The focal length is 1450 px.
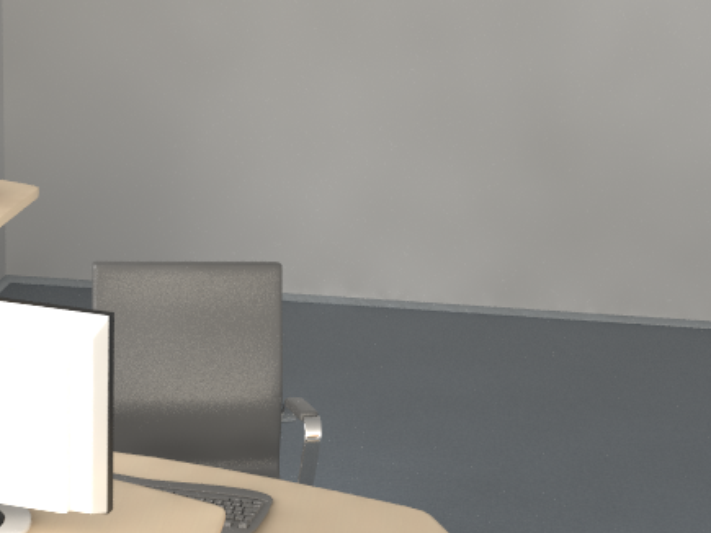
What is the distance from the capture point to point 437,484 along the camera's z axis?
201 inches

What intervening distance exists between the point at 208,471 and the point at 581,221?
3919 mm

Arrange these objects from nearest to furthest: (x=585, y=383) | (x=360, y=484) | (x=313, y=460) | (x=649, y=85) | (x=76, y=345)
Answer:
1. (x=76, y=345)
2. (x=313, y=460)
3. (x=360, y=484)
4. (x=585, y=383)
5. (x=649, y=85)

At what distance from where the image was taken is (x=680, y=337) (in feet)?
22.4

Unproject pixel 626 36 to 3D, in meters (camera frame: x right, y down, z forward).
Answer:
(1.27, -1.07, 6.68)

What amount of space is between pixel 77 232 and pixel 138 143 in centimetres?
54

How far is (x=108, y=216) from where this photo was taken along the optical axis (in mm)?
7095

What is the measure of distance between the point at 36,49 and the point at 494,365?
8.50 ft

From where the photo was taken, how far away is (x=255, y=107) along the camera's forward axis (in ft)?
22.6

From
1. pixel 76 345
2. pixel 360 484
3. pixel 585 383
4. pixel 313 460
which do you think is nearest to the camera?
pixel 76 345

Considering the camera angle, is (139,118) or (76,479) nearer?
(76,479)

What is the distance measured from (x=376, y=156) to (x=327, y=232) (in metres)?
0.45

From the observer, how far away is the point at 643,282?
699 cm

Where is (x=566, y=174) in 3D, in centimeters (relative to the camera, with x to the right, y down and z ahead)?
(101, -44, 688)

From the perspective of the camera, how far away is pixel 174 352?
3.82 metres

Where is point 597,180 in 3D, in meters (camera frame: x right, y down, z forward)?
(1.16, -0.41, 6.87)

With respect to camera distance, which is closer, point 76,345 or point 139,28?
point 76,345

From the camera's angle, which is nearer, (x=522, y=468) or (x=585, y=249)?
(x=522, y=468)

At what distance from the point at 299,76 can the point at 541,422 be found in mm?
2139

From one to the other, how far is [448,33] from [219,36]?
3.48 feet

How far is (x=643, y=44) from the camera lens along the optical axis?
6.69 m

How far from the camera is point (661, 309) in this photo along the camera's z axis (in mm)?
7026

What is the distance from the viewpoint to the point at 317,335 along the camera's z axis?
21.7ft
